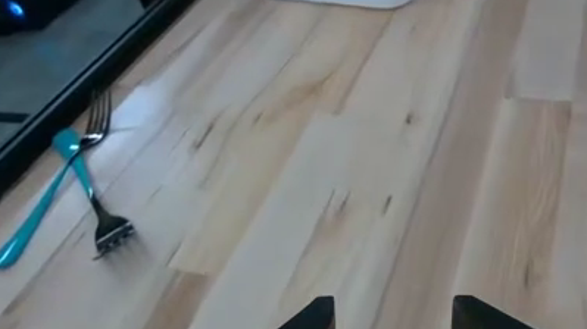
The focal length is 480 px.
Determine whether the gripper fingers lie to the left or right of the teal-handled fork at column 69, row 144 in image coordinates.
right
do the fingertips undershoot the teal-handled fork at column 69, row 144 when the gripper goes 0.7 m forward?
no
